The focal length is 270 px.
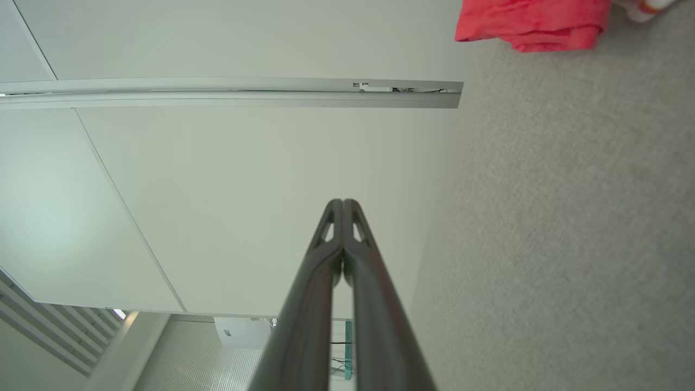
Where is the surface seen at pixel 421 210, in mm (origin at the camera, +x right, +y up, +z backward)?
(238, -58, -842)

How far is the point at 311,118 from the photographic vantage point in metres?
0.684

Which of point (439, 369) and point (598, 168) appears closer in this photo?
point (598, 168)

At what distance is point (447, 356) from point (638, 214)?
0.997 ft

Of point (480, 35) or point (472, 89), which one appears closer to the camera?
point (480, 35)

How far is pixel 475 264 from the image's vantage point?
0.272m

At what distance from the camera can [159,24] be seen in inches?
22.90

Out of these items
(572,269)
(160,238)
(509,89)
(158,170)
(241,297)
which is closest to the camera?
(572,269)

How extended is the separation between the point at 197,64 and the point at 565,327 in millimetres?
788

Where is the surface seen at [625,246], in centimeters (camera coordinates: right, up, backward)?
(13.6, -2.6, -12.3)

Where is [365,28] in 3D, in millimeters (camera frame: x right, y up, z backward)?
(41, 351, -563)

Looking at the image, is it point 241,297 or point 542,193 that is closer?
point 542,193

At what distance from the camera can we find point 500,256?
0.744 feet

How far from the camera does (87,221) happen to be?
0.969m

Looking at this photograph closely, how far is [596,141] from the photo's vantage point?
139 mm

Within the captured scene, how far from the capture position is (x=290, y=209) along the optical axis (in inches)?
34.29

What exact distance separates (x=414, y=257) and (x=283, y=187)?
1.738ft

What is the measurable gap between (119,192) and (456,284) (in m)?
1.065

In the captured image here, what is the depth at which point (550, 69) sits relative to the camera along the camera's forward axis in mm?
173

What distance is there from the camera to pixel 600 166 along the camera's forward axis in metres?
0.137

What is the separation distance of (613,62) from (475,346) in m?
0.262

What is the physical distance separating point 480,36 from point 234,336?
79.35 inches

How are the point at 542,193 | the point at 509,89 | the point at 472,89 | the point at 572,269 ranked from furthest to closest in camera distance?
1. the point at 472,89
2. the point at 509,89
3. the point at 542,193
4. the point at 572,269
